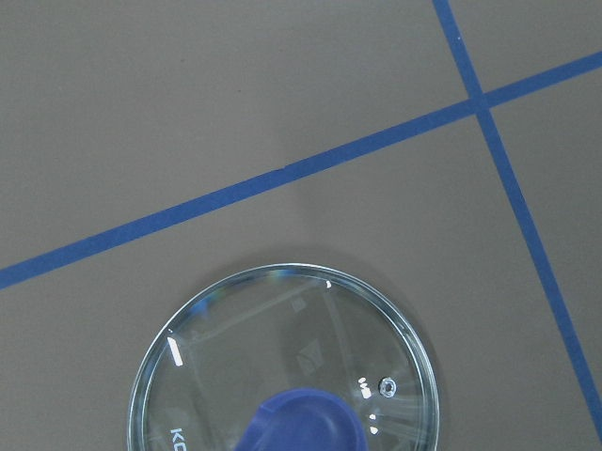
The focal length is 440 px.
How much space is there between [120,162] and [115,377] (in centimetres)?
12.0

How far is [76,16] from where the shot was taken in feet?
0.805

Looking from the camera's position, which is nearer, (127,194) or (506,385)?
(127,194)

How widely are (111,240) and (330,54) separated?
0.168 m

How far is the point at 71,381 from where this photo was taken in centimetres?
23.7

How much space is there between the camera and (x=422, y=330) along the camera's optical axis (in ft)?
0.872

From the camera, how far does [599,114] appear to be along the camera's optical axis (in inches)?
11.36

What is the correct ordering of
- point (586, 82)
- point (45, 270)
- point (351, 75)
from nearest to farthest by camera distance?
point (45, 270) < point (351, 75) < point (586, 82)

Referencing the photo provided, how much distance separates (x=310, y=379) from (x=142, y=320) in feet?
0.334

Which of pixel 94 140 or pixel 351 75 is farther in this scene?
pixel 351 75

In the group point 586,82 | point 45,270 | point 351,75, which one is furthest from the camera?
point 586,82

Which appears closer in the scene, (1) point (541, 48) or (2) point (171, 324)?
(2) point (171, 324)

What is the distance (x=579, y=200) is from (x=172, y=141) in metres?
0.259

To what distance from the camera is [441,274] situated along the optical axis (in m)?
0.269

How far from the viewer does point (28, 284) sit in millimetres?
237

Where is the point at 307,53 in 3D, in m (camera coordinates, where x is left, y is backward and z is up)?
(-0.004, -0.263, 0.105)

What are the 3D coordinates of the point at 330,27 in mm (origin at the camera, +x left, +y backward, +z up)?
(-18, -266, 122)

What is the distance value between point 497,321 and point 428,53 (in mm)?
174

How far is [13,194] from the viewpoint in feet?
0.778

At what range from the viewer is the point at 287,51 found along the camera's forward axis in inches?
10.29

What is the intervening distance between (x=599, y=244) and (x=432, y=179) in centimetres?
12.2

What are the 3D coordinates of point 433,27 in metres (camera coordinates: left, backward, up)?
(-0.083, -0.275, 0.126)

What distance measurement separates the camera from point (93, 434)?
0.238 metres
